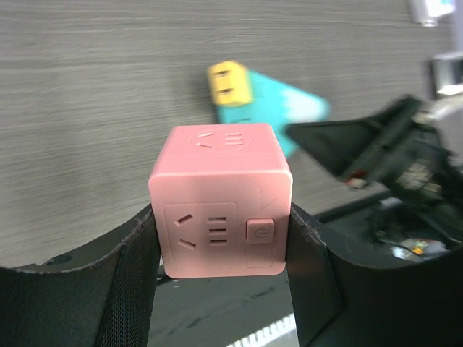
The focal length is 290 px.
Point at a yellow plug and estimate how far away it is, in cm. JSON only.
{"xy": [228, 79], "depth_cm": 28.0}
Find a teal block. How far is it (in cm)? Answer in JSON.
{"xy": [280, 105], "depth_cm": 30.2}
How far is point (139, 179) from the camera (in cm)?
31.0
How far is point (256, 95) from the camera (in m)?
0.31
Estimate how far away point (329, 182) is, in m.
0.43
